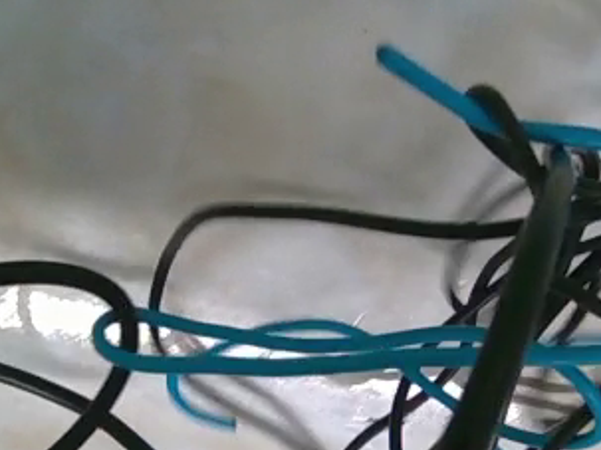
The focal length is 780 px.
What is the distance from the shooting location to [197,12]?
11.9 cm

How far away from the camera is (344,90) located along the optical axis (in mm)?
127

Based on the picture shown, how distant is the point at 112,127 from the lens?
0.12 meters

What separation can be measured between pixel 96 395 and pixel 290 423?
0.120 feet

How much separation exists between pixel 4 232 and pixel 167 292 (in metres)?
0.03

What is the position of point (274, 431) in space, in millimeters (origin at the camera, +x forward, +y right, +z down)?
(147, -5, 39)

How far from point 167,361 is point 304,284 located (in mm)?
27

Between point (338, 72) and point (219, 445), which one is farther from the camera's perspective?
point (219, 445)

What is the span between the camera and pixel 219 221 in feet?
0.43

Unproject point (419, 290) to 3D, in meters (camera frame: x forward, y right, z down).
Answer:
(0.141, 0.022, 0.012)

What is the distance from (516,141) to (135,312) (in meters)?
0.07

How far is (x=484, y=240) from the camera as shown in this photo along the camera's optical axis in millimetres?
140

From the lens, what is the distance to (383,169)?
0.434 ft

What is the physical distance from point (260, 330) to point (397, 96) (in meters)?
0.05

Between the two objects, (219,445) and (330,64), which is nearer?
(330,64)

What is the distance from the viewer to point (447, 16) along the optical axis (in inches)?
4.92

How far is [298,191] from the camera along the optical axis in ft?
0.43

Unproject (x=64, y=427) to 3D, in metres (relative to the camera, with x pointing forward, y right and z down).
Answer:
(0.140, -0.043, 0.037)

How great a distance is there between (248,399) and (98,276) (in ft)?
0.12

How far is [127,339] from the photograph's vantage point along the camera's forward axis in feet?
0.44
